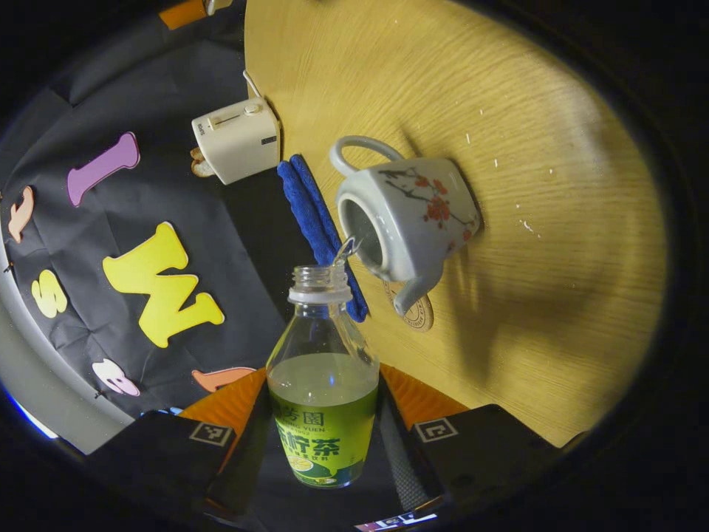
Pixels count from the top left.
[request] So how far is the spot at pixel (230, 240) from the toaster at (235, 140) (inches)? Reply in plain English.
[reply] The distance is about 12.4 in.
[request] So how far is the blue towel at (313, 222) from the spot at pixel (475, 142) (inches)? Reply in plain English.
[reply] The distance is about 12.0 in.
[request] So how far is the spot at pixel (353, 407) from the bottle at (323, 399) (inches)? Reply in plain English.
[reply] The distance is about 0.6 in.
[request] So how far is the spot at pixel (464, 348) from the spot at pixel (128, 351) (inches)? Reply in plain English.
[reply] The distance is about 35.1 in.
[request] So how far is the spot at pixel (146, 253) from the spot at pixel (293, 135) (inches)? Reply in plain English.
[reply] The distance is about 20.8 in.
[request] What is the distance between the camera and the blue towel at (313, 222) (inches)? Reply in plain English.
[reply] Maybe 14.7 in.
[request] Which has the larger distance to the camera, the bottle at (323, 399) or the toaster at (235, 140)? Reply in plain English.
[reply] The toaster sits farther back.
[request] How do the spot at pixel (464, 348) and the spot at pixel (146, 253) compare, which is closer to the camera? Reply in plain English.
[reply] The spot at pixel (464, 348) is closer.
